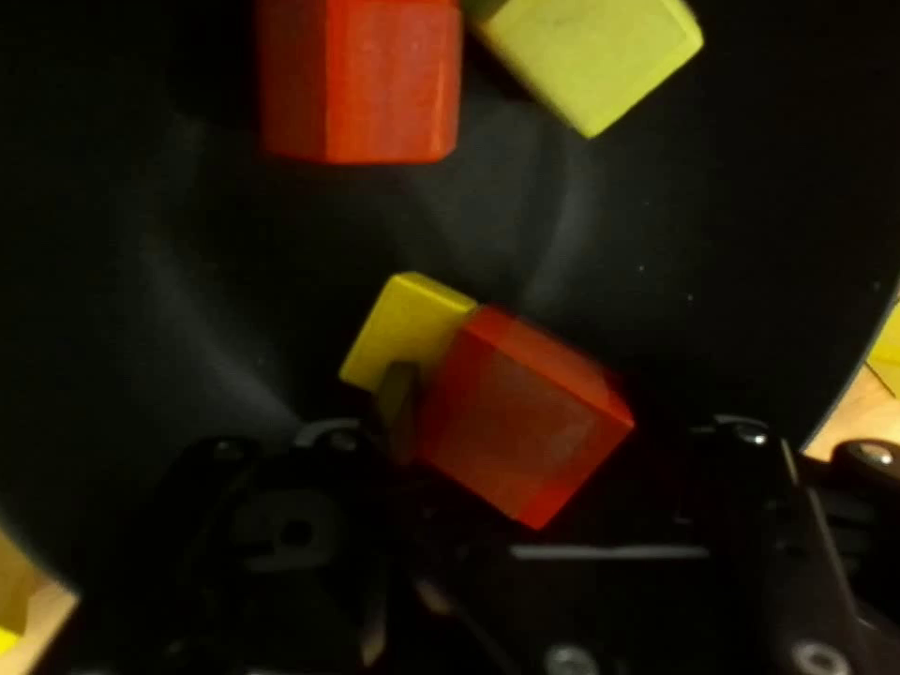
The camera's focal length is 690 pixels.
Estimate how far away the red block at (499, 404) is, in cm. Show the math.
Physical size ≈ 4.0 cm
Endpoints: (440, 366), (595, 468)
Size in the image = √((595 - 440)² + (468 - 366)²) = 186 px
Distance from the camera = focal length × physical size / size in the image = 690 × 4.0 / 186 = 14.8 cm
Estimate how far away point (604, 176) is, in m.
0.175
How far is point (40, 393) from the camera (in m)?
0.117
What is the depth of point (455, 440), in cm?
15.6
